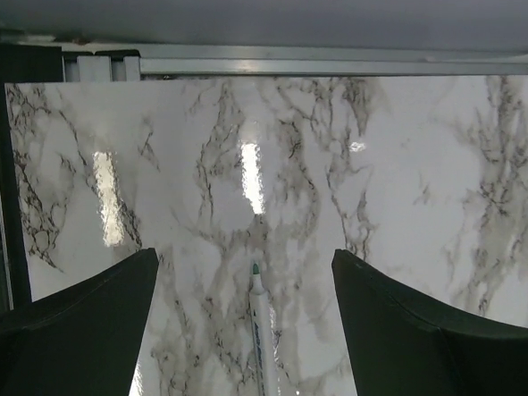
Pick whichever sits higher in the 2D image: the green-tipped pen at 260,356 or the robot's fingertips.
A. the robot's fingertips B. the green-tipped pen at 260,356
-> A
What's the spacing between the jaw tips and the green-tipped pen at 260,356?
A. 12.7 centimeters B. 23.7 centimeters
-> A
